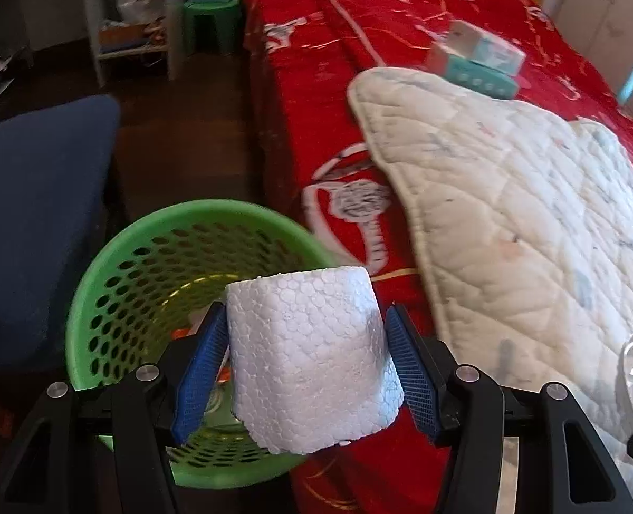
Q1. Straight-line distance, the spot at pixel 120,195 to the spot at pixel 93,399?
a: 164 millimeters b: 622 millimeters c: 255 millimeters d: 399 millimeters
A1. b

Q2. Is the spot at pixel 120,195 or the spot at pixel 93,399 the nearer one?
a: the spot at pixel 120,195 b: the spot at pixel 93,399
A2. b

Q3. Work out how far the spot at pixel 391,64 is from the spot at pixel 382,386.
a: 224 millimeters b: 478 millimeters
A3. b

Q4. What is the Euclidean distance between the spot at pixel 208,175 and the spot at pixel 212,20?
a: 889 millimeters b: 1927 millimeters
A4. a

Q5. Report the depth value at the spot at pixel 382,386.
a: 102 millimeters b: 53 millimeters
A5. a

